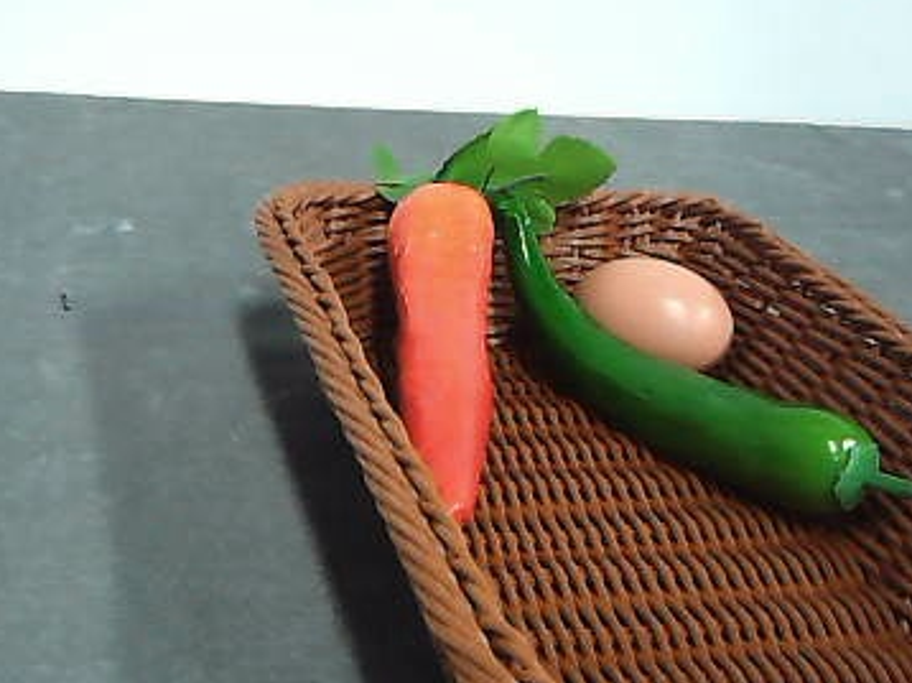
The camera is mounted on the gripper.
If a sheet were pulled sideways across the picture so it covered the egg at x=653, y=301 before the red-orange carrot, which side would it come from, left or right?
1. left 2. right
2
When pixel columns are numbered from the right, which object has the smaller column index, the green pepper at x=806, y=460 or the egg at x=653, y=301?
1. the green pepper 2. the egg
1
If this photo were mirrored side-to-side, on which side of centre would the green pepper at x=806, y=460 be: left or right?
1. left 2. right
1
